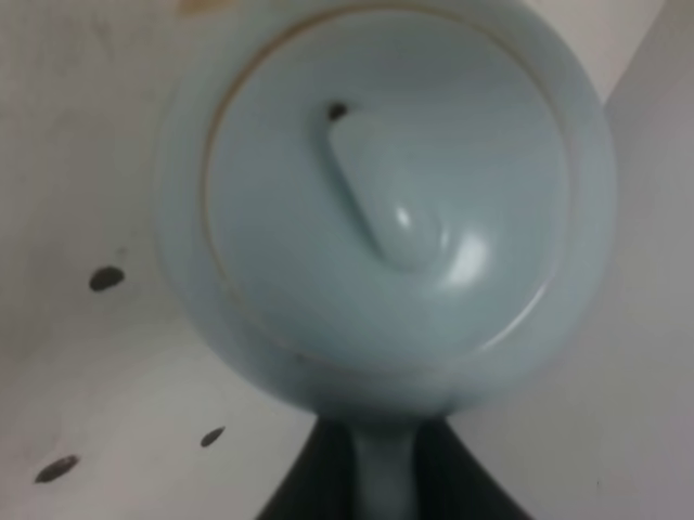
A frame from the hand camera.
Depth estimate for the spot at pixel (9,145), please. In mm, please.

About 165 mm

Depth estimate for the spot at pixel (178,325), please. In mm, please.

About 242 mm

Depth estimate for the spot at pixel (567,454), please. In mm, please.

About 449 mm

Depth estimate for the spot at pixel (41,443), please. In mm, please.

About 227 mm

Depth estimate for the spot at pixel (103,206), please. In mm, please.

About 193 mm

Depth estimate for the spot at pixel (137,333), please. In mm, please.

About 230 mm

